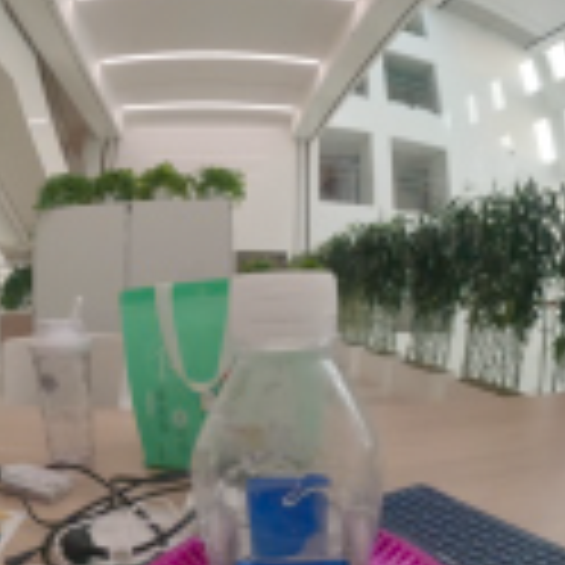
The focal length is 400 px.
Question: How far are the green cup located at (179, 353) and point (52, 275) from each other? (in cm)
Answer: About 262.9 centimetres.

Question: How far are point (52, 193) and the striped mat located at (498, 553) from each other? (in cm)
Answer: About 327.9 centimetres.

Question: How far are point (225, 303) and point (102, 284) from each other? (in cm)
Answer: About 249.7 centimetres.

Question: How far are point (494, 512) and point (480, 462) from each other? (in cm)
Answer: About 17.3 centimetres.

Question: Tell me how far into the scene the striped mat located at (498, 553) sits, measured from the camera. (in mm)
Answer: Roughly 255 millimetres.

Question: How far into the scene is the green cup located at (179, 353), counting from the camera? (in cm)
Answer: It's 50.1 centimetres away.

